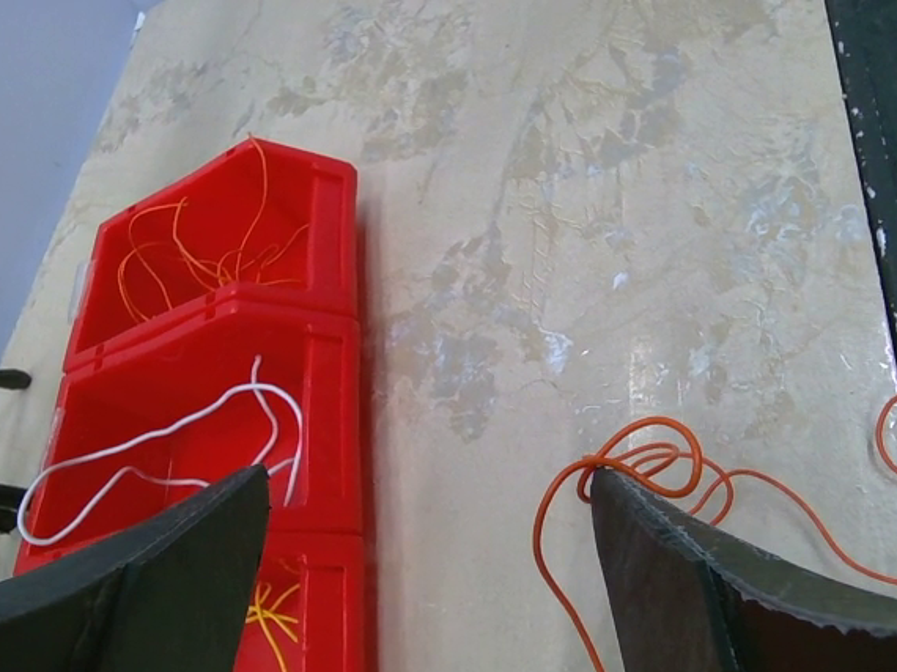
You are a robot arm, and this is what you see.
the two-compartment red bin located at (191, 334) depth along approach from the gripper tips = 0.154 m.
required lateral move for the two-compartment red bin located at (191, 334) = Left.
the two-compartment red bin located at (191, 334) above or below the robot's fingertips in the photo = Above.
